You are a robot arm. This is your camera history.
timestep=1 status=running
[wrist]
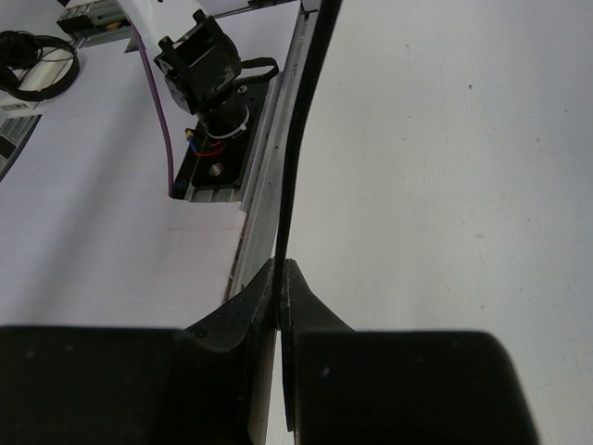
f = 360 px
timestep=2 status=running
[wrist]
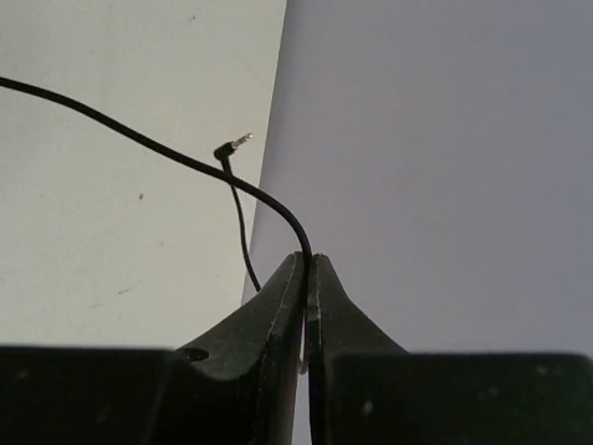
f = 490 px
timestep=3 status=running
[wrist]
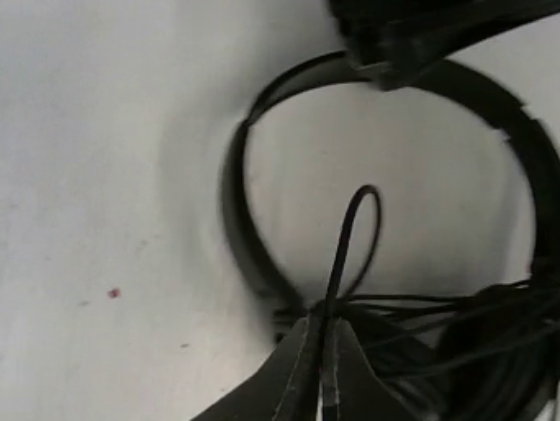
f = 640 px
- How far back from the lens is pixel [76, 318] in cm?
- 27.9 cm
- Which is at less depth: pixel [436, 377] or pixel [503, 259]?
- Pixel [436, 377]
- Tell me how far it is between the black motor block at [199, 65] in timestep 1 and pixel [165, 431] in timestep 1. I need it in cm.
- 41.2 cm
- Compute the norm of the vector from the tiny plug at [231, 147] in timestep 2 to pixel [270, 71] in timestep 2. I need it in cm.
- 12.6 cm
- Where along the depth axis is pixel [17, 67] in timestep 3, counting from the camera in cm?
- 27.1 cm
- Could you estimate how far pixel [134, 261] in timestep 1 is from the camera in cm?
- 44.1 cm
